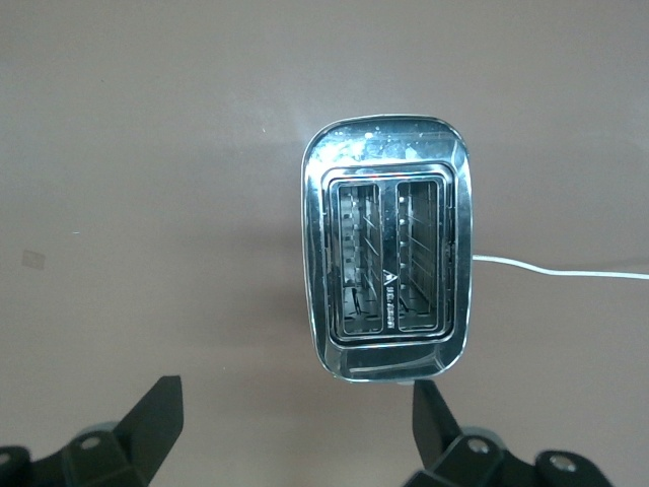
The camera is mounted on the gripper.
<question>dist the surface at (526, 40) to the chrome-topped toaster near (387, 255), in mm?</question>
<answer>I get 366mm.</answer>
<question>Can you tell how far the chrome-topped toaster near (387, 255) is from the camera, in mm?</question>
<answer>The depth is 359mm.</answer>
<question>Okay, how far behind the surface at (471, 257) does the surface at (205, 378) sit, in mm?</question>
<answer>The surface at (205, 378) sits 210mm further back.</answer>
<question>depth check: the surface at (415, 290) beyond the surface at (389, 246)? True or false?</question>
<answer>true</answer>
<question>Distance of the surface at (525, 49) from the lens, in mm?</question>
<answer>Looks like 501mm.</answer>
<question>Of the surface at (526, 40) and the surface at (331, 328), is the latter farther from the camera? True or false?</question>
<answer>false</answer>
